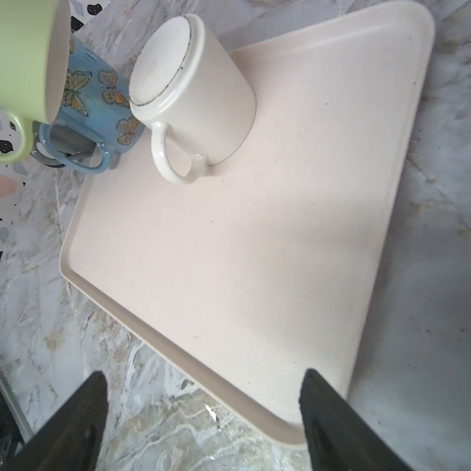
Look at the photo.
The arm's lateral step to align the jaws with the white mug is 0.010 m to the left.
Relative to the jaws, the side-to-side position of the handle at <161, 128> is 0.035 m to the left.
The beige tray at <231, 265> is positioned to the gripper's right.
From the lens, the white mug is about 0.191 m away.
